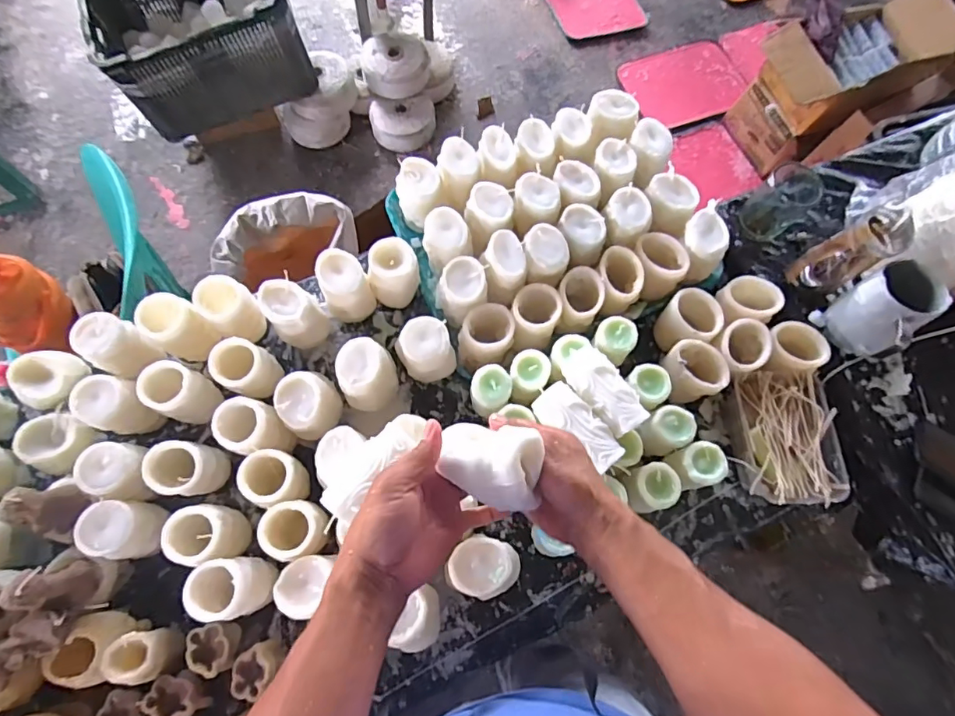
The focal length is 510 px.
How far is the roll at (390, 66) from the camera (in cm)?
165.4
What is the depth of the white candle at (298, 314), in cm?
68.7
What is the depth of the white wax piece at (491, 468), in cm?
41.3
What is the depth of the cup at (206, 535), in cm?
58.6
